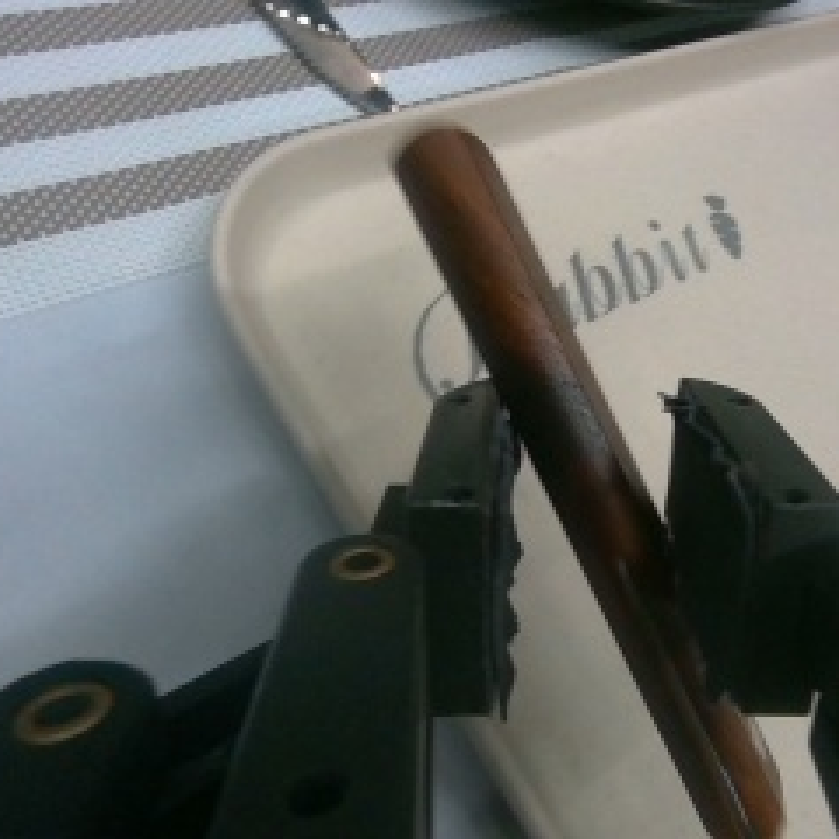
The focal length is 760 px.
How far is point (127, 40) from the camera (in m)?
0.165
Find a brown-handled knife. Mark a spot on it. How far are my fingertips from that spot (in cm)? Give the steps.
Where the fingertips would meet: pixel (585, 470), depth ≈ 11.4 cm
Brown-handled knife: pixel (463, 201), depth ≈ 9.3 cm
Ahead = object depth − fingertip depth = 9.3 − 11.4 = -2.1 cm
Right of the fingertips ≈ -1.7 cm
Down from the fingertips ≈ -3.4 cm
Total distance = √(ahead² + right² + down²) = √((-2.1)² + (-1.7)² + (-3.4)²) = 4.3 cm
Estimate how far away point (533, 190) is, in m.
0.179
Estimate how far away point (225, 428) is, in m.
0.135
